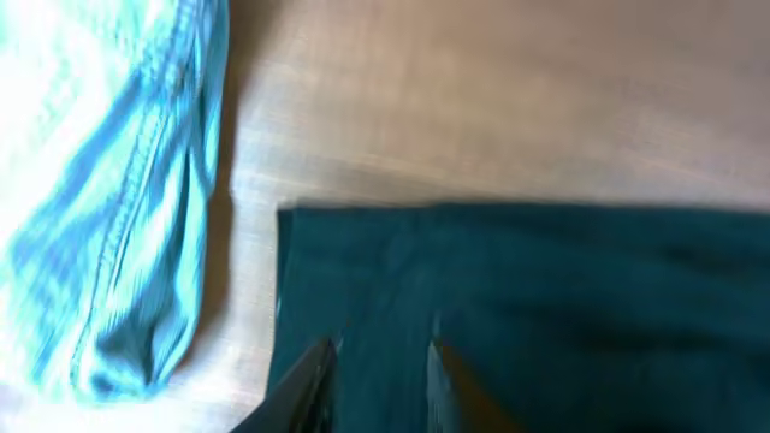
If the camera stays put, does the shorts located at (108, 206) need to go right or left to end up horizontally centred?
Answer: Right
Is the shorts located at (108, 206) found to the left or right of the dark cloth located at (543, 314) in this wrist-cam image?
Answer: Left
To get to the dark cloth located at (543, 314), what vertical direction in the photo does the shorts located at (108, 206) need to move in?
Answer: Down
